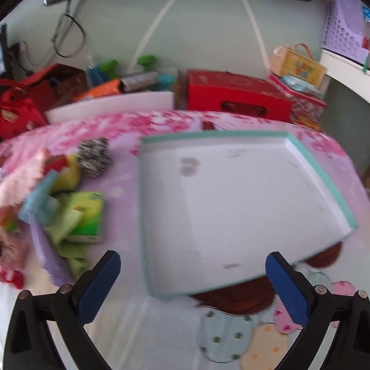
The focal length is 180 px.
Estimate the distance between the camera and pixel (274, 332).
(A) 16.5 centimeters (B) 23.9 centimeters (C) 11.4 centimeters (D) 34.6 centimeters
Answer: C
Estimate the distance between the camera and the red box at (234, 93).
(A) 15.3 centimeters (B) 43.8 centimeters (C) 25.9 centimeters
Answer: B
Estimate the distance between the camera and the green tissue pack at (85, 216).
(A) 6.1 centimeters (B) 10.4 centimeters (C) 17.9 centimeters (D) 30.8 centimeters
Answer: C
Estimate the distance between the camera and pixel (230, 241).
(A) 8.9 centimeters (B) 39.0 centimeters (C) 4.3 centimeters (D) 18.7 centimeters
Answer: D
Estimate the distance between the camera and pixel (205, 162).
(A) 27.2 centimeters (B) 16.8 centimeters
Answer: A
